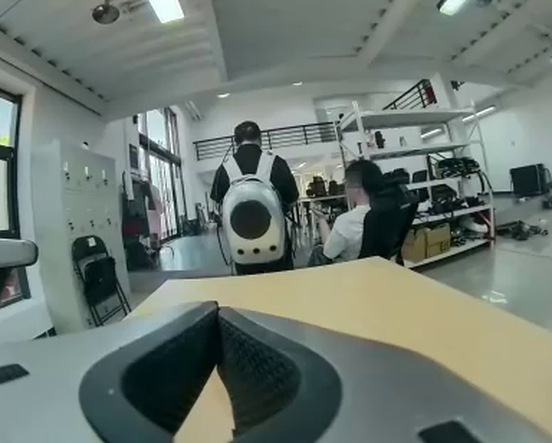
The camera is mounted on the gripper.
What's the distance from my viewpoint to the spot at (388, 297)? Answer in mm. Approx. 630 mm.
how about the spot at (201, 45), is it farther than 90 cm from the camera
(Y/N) Y.
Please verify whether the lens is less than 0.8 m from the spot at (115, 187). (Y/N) N.
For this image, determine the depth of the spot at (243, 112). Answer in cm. Approx. 509.0 cm.
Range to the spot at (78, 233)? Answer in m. Approx. 1.393 m.
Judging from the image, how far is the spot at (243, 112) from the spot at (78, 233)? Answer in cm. Approx. 479.8 cm.
